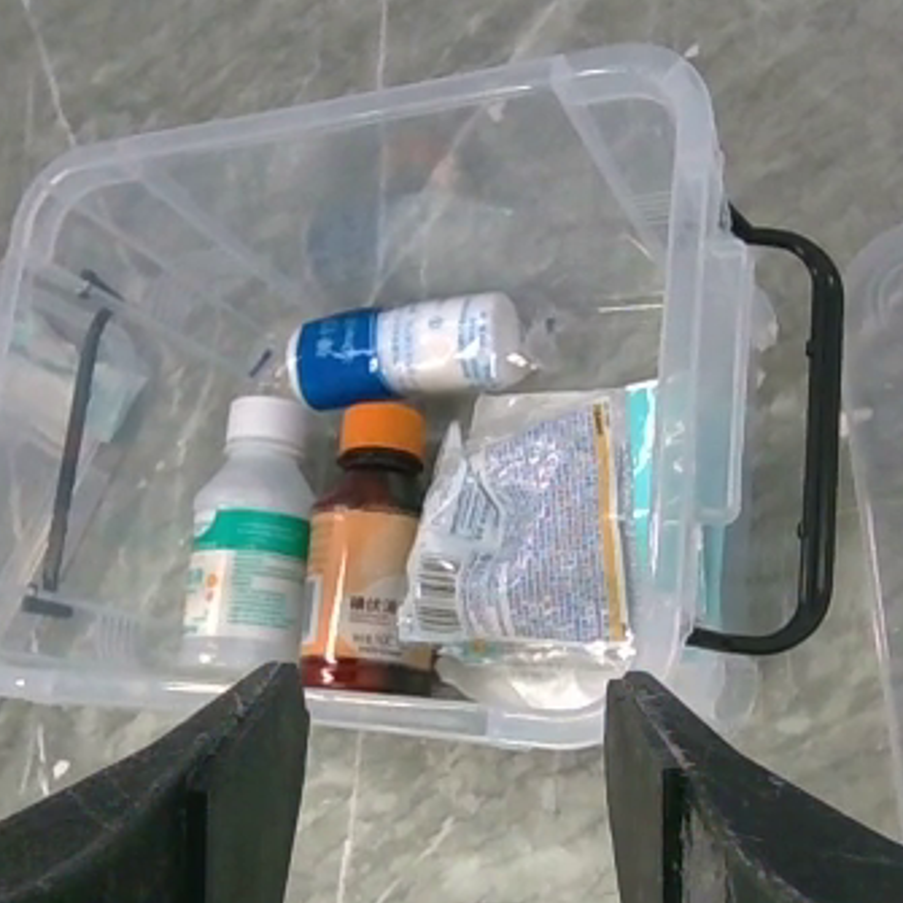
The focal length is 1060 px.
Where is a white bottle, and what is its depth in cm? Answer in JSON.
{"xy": [254, 505], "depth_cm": 36.4}
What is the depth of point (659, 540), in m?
0.225
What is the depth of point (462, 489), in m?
0.329
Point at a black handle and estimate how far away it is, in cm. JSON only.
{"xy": [826, 349], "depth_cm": 26.8}
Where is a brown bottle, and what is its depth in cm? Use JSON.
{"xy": [370, 516], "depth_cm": 34.3}
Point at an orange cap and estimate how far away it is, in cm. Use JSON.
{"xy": [381, 424], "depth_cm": 35.9}
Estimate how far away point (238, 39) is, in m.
0.472
